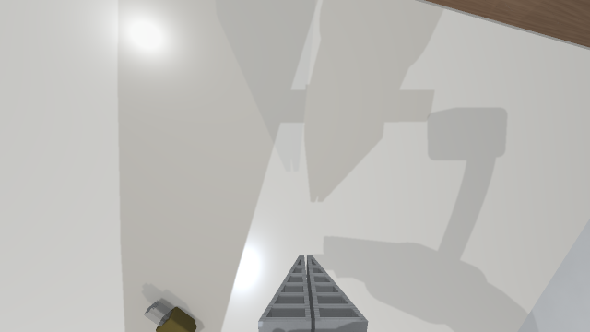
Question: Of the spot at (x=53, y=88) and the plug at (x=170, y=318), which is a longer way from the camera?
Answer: plug at (x=170, y=318)

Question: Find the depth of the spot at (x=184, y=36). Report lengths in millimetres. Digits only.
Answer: 149

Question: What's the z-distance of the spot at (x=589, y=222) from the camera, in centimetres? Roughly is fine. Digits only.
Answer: 37

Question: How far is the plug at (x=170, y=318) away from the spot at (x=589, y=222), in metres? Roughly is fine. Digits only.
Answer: 0.54

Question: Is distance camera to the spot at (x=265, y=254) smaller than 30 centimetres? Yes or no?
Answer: yes

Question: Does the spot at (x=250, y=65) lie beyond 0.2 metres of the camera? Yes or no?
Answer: no

